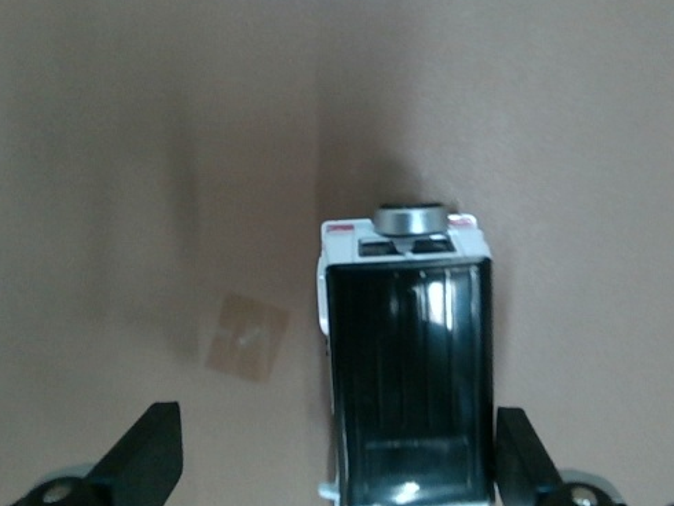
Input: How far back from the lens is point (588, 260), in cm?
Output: 18.3
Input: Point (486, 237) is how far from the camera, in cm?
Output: 18.3
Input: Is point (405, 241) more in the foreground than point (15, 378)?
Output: yes
